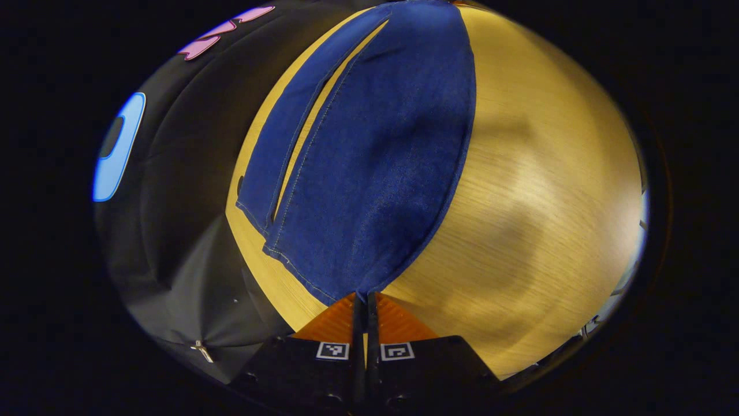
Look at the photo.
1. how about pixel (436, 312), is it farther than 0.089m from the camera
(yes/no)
Yes.
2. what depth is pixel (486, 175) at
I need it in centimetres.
Maybe 11.1cm.
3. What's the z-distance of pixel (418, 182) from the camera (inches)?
Looks like 5.4in.
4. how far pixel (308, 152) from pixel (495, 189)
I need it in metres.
They're about 0.209m apart.
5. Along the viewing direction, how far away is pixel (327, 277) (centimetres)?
Roughly 18.4cm from the viewpoint.
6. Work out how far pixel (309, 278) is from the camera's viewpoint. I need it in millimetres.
Its depth is about 199mm.
